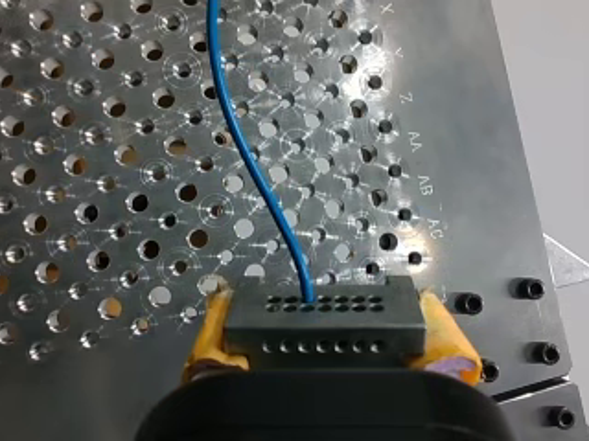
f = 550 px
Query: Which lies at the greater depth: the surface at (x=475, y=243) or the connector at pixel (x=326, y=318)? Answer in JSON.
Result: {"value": "surface at (x=475, y=243)"}
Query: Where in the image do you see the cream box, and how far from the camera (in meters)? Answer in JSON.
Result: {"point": null, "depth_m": null}
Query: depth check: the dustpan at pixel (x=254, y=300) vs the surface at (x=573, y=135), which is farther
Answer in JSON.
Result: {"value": null}
